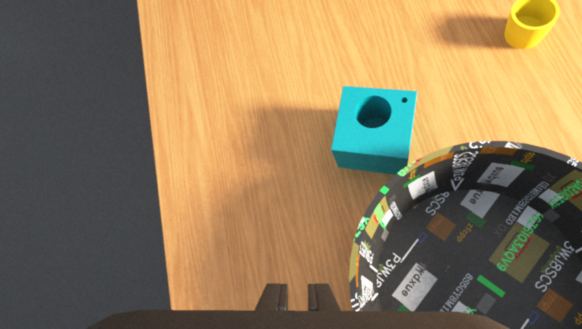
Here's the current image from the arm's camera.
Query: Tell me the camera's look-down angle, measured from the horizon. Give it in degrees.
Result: roughly 68 deg
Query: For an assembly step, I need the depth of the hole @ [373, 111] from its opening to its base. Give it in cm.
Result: roughly 4.6 cm
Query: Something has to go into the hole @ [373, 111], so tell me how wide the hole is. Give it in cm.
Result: roughly 3.0 cm
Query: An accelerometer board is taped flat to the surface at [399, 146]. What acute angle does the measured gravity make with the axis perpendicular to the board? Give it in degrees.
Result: roughly 0 deg
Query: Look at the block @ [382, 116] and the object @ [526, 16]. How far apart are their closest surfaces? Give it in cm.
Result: roughly 10.9 cm
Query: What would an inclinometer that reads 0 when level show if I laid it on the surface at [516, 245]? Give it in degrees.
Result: roughly 0 deg
